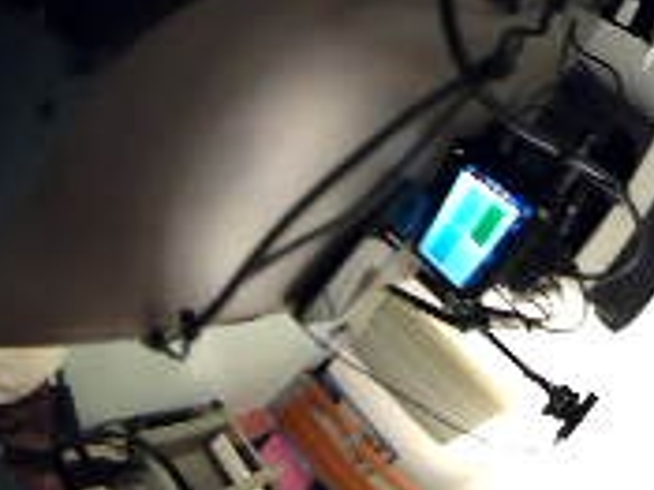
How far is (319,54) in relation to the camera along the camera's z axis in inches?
3.90

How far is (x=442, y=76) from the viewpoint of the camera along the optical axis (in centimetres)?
14.6

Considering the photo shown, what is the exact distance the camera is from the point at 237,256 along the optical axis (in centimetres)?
16.2

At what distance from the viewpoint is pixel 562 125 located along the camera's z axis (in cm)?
51.2

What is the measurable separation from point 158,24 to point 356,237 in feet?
0.59

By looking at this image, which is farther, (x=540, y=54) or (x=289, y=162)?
(x=540, y=54)

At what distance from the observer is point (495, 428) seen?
6.826 feet

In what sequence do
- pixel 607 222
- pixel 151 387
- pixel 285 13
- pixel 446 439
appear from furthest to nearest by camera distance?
pixel 446 439, pixel 151 387, pixel 607 222, pixel 285 13

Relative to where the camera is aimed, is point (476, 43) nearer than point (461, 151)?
Yes

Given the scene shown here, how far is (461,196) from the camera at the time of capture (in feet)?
0.74

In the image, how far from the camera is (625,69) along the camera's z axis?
36.7cm

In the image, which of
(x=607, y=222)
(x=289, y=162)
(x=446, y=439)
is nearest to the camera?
(x=289, y=162)

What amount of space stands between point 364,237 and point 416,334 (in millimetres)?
2688

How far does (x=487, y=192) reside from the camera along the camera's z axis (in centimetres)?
20.3

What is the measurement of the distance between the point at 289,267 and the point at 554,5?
12.24 inches

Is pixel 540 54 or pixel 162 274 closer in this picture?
pixel 162 274

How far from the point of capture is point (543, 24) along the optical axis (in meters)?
0.13

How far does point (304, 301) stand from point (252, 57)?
0.19 metres

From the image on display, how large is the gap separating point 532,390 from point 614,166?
7.356 feet

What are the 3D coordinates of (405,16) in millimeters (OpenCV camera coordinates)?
(33, -106, 102)

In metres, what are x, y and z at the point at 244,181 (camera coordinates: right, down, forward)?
(-0.038, -0.028, 0.127)

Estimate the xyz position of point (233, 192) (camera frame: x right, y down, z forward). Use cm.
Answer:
(-4.4, -2.3, 12.8)
